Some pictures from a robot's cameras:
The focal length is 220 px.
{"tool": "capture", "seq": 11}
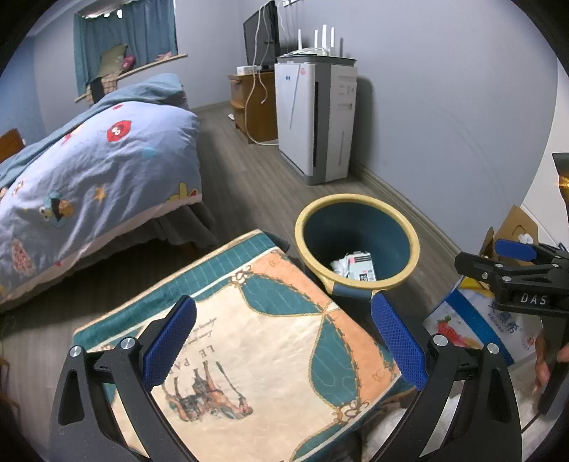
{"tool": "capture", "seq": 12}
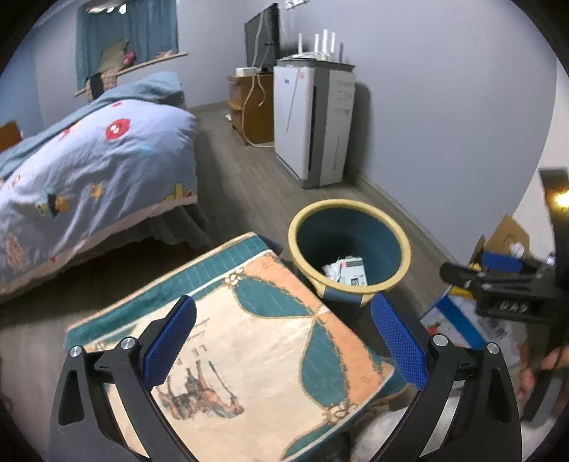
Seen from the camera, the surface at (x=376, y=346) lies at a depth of 51 centimeters.
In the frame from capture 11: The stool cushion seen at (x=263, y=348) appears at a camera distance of 30 centimeters.
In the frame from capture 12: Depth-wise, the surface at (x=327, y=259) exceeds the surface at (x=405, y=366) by 55 centimeters.
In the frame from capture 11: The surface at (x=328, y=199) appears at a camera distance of 49 centimeters.
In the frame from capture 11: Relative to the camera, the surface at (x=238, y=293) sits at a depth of 37 centimeters.
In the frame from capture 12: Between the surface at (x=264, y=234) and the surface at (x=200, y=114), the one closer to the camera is the surface at (x=264, y=234).
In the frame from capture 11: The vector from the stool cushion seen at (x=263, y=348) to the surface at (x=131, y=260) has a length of 71 centimeters.
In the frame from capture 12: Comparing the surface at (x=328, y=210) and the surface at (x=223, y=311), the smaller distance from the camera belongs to the surface at (x=223, y=311).
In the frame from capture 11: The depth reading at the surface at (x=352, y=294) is 33 centimeters.
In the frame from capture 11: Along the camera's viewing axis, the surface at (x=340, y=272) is 53 centimeters out.
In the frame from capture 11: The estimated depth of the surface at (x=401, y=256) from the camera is 44 centimeters.
